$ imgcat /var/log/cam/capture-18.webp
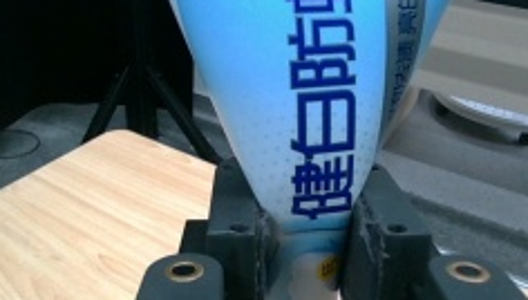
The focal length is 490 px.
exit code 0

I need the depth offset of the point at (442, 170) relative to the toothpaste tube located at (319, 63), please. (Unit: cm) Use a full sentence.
Along the optical axis, the point at (442, 170) lies beyond the toothpaste tube located at (319, 63) by 157.5 centimetres.

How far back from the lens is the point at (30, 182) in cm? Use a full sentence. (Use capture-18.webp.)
Relative to the camera, the point at (30, 182) sits at a depth of 52.7 centimetres.

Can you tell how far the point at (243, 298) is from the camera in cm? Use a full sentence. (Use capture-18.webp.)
The point at (243, 298) has a depth from the camera of 7.8 centimetres.

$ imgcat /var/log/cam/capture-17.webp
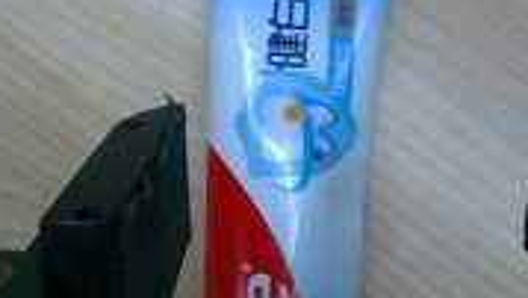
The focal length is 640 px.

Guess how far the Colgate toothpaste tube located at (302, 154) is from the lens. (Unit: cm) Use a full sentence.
Looking through the camera, the Colgate toothpaste tube located at (302, 154) is about 15.5 centimetres away.

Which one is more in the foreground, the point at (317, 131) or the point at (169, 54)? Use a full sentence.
Comparing the point at (317, 131) with the point at (169, 54), the nearer to the camera is the point at (317, 131).

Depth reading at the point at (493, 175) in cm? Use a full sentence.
The distance between the lens and the point at (493, 175) is 18.3 centimetres.

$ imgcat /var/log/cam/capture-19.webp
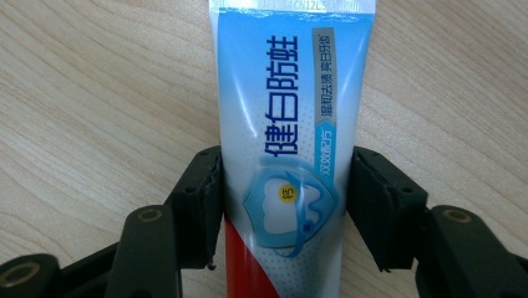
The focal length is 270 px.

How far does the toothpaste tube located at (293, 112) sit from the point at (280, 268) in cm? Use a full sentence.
The point at (280, 268) and the toothpaste tube located at (293, 112) are 4.6 centimetres apart.

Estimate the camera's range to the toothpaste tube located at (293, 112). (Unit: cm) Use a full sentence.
The camera's distance to the toothpaste tube located at (293, 112) comes out to 8.5 centimetres.

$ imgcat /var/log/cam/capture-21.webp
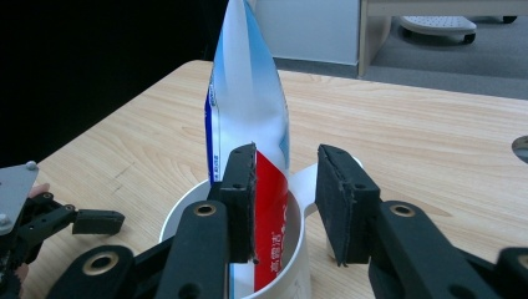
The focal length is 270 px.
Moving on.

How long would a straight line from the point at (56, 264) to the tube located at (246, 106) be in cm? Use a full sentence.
The distance from the point at (56, 264) to the tube located at (246, 106) is 26.1 centimetres.

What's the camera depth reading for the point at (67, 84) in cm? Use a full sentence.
From the lens, the point at (67, 84) is about 110.4 centimetres away.

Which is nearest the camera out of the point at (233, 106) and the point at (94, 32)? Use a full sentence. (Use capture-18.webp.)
Of the point at (233, 106) and the point at (94, 32), the one in front from the camera's view is the point at (233, 106).

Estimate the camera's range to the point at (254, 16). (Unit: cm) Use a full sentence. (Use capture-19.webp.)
Seen from the camera, the point at (254, 16) lies at a depth of 9.2 centimetres.

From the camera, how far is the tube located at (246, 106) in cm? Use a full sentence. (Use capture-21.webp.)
The range from the camera to the tube located at (246, 106) is 12.5 centimetres.

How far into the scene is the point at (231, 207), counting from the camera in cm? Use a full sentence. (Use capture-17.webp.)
The estimated depth of the point at (231, 207) from the camera is 15.7 centimetres.

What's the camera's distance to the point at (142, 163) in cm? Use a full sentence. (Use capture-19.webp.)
From where the picture was taken, the point at (142, 163) is about 11.0 centimetres away.

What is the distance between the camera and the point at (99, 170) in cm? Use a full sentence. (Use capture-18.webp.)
The distance between the lens and the point at (99, 170) is 55.3 centimetres.

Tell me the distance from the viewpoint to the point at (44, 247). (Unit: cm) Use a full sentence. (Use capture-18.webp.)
The distance from the camera to the point at (44, 247) is 44.3 centimetres.

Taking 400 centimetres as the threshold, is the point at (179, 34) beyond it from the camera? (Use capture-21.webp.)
no

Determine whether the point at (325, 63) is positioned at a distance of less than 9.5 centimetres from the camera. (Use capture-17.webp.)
no

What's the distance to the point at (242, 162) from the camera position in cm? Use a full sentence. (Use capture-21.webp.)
The photo places the point at (242, 162) at a depth of 8.7 centimetres.

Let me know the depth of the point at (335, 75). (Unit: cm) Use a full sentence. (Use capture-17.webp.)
Measured from the camera, the point at (335, 75) is 16.1 centimetres away.

